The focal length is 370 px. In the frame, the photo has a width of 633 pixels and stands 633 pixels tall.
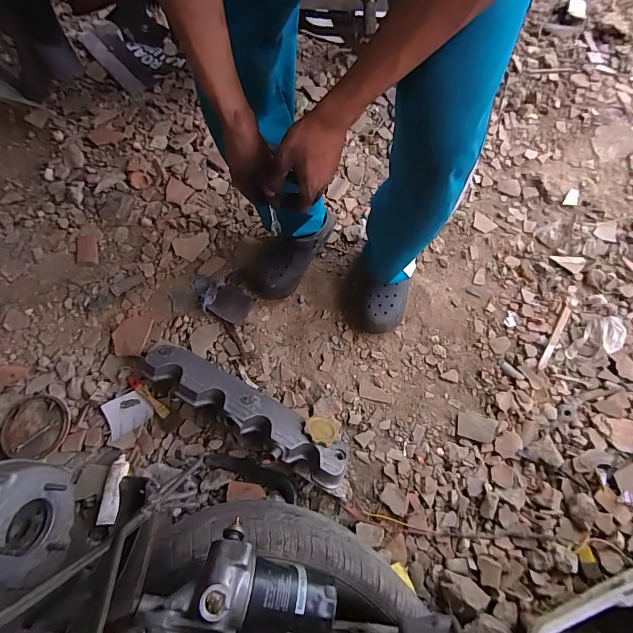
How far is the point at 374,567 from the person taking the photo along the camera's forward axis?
585 millimetres

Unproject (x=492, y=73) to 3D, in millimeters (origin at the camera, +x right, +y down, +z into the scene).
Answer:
(189, -262, 394)

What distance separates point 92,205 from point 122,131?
0.895 feet

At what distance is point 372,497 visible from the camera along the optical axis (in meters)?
0.75

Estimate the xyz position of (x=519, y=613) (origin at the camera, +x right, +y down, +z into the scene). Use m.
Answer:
(0.375, 0.548, 0.675)

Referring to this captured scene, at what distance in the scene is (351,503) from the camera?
0.74 metres

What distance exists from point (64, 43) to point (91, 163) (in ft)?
0.94

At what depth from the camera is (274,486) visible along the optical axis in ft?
2.49

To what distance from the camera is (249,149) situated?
1.510ft

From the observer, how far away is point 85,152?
3.582ft

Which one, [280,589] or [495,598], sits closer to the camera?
[280,589]

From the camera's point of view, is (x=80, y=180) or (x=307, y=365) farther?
(x=80, y=180)

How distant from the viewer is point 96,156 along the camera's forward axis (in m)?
1.08

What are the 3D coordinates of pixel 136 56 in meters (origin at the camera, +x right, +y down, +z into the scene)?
(-0.602, -0.866, 1.220)

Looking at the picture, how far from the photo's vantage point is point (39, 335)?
0.89 meters

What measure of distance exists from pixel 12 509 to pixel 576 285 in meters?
1.18

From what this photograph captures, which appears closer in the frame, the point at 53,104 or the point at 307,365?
the point at 307,365

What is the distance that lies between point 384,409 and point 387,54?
2.159 ft

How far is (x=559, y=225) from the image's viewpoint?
3.116 ft

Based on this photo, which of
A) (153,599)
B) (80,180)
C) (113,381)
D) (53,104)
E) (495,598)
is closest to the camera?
(153,599)

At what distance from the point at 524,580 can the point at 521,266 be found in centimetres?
68.4

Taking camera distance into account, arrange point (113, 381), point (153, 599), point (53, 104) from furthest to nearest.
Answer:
point (53, 104) → point (113, 381) → point (153, 599)

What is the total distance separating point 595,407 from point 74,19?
200.4 cm
